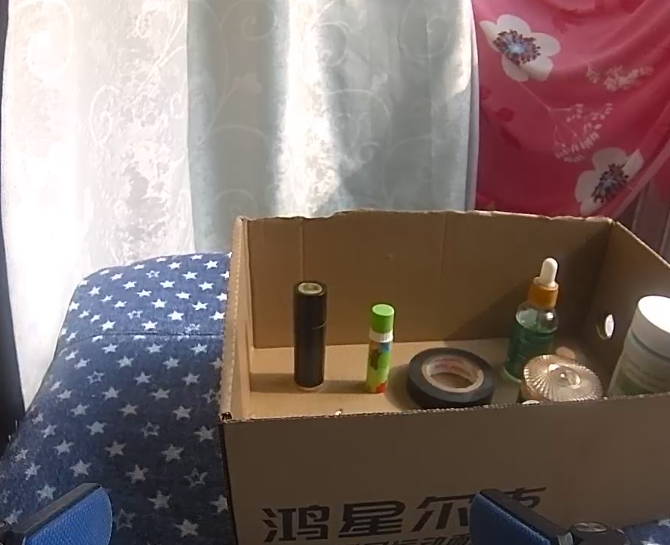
Checking the spot at (635, 382) against the spot at (282, 252), the one with less depth is the spot at (635, 382).
In camera coordinates, the spot at (29, 331) has a depth of thirty-nine centimetres.
Checking the spot at (401, 504) against the spot at (566, 147), the one with less depth is the spot at (401, 504).
